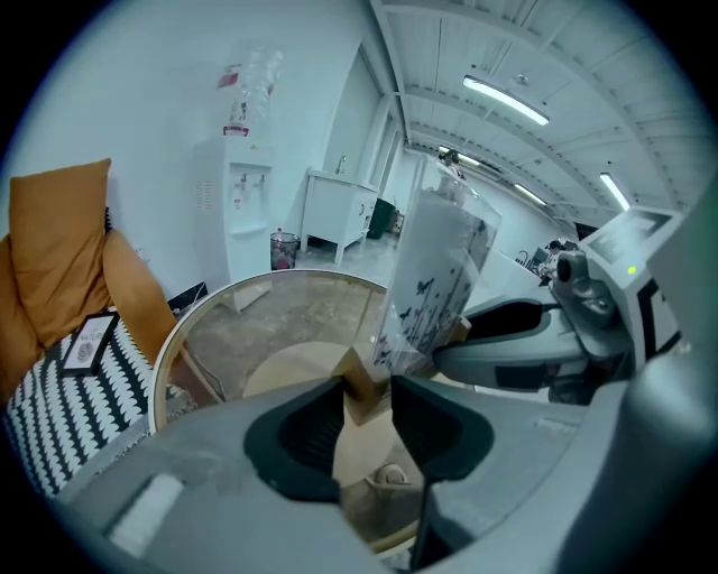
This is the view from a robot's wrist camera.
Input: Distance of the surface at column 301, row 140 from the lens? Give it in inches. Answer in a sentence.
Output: In this image, the depth of the surface at column 301, row 140 is roughly 39.4 inches.
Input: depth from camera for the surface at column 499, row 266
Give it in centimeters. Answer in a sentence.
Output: The camera is separated from the surface at column 499, row 266 by 232.3 centimeters.
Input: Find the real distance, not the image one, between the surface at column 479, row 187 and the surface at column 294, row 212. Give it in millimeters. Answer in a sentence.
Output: Taking depth into account, the surface at column 479, row 187 and the surface at column 294, row 212 are 4968 millimeters apart.
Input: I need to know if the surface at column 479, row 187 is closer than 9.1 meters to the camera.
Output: yes
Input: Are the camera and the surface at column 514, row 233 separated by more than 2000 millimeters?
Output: yes
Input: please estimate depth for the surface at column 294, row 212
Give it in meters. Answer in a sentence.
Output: The camera sees the surface at column 294, row 212 at a depth of 1.336 meters.
